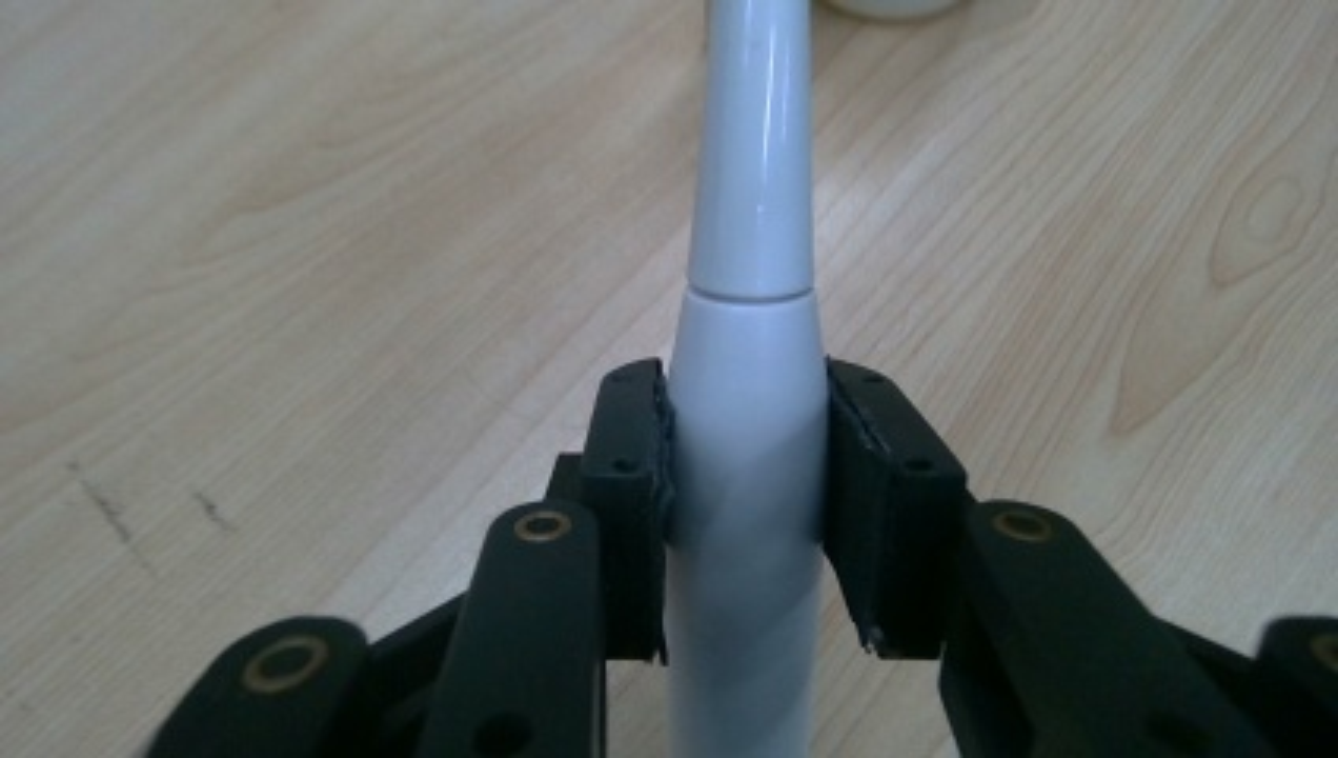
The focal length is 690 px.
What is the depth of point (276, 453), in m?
0.19
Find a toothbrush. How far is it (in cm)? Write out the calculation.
Pixel: (746, 367)
Edge pixels: (670, 377), (824, 380)
Size in the image = sqrt((824 - 670)**2 + (380 - 377)**2) = 154 px
Physical size ~ 2.1 cm
Depth = focal length * physical size / size in the image = 690 * 2.1 / 154 = 9.4 cm
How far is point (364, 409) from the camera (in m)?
0.19
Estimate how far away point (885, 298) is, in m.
0.20
